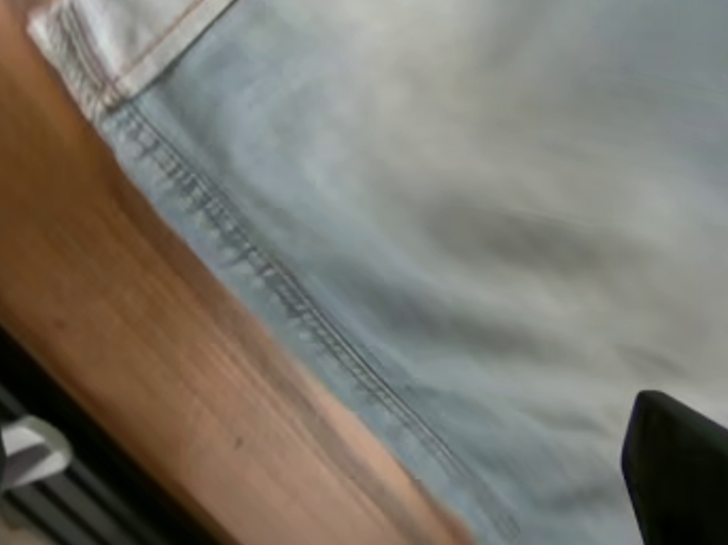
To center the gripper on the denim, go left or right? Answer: right
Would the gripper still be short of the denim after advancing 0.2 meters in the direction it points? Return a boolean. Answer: false
